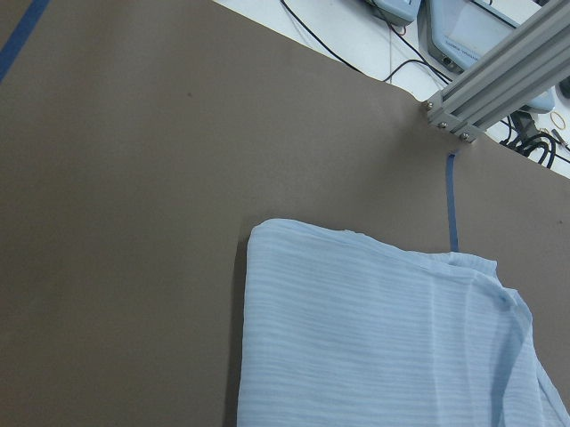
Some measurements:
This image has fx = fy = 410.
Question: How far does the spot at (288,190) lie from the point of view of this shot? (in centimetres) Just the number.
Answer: 33.9

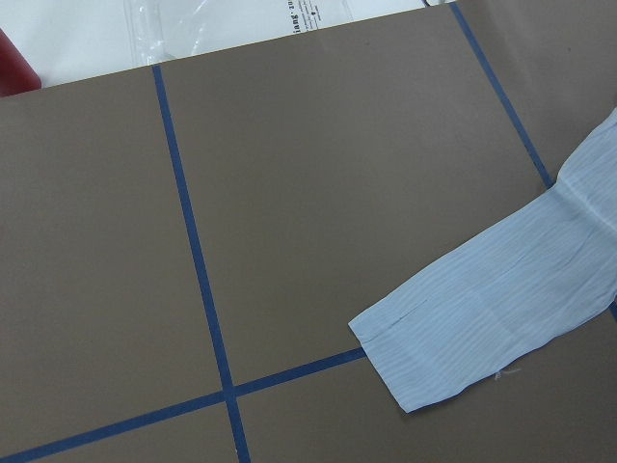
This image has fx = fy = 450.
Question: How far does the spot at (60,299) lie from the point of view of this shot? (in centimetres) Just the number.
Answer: 45.0

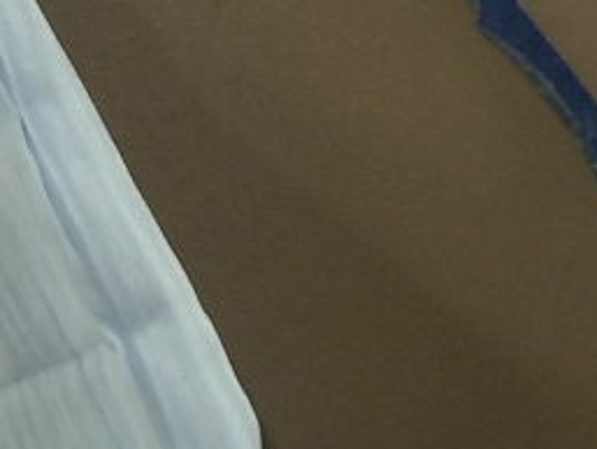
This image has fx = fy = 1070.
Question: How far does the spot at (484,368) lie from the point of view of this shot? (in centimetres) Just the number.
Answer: 20.7

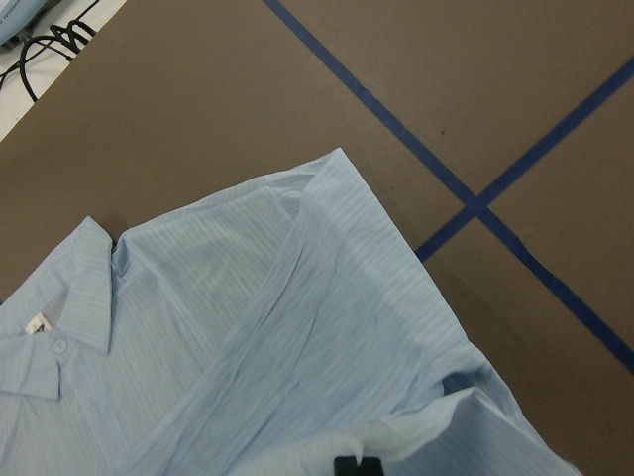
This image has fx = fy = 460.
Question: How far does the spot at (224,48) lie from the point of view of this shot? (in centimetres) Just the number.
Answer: 42.4

